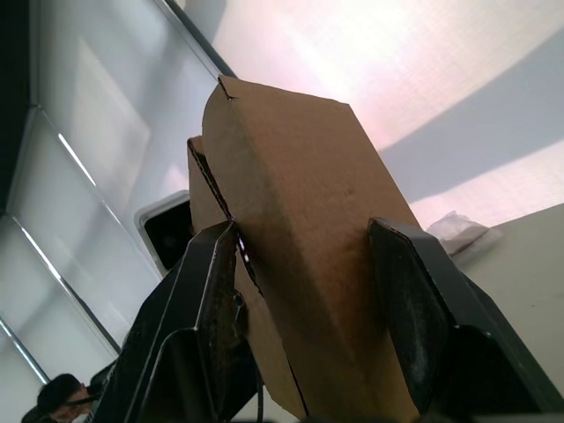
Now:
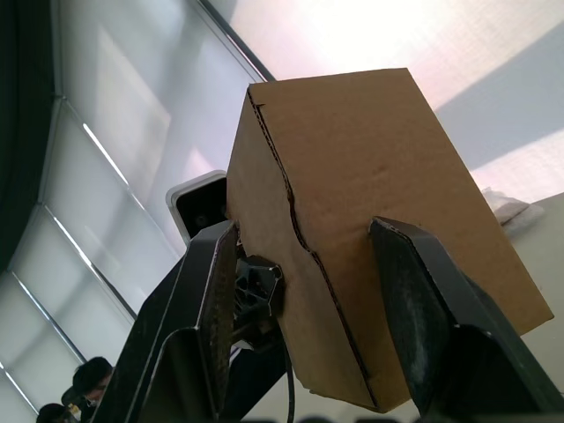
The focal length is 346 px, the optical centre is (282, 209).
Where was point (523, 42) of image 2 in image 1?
[484, 78]
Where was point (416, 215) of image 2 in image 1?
hidden
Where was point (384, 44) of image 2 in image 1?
[359, 72]
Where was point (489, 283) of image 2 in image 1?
hidden
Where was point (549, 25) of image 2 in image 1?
[505, 65]
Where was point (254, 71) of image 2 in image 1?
hidden
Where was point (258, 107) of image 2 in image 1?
moved
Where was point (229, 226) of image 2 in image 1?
on the gripper
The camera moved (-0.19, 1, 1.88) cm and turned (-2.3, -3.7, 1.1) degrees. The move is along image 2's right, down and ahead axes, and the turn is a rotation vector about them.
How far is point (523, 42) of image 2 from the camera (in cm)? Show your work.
Same point in image 1: (484, 78)
Lens distortion: small
With the camera's turn undone = (484, 78) rotated by (2.3, 3.7, -1.1) degrees = (516, 52)
Disparity in y = 52 − 42 = 10 px
Pixels from centre = 52 − 209 = -157 px
Depth = (focal length × move down − pixels from centre × move ahead) ÷ disparity = (346 × 1 − (-157) × 1.88) ÷ 10 = (346 − (-295.16)) ÷ 10 = 641.16 ÷ 10 = 64.1 cm
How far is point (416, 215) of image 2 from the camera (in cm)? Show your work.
Same point in image 1: hidden, so can't triangulate
Depth by eye ≈ 10.8 cm
